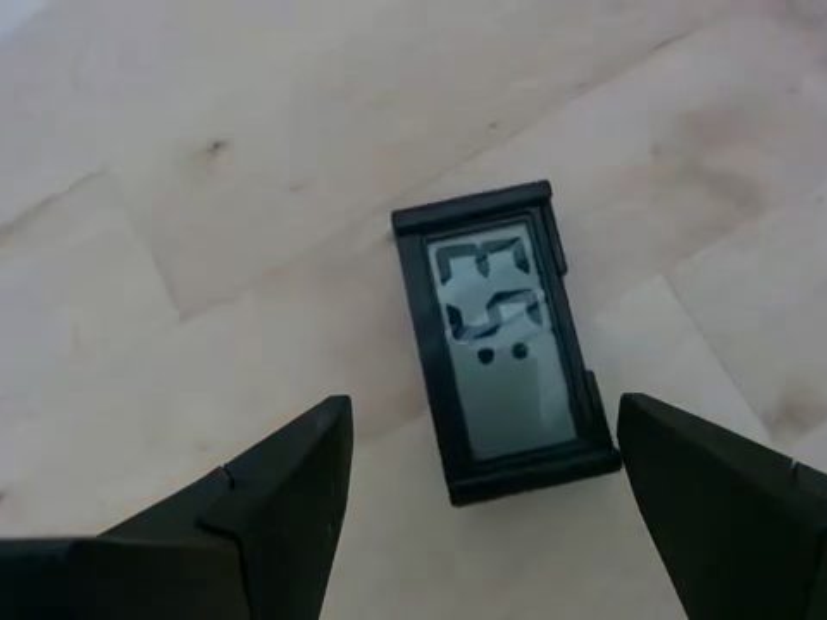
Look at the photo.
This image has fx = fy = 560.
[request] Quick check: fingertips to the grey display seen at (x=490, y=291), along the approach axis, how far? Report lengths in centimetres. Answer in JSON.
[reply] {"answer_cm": 1.7}
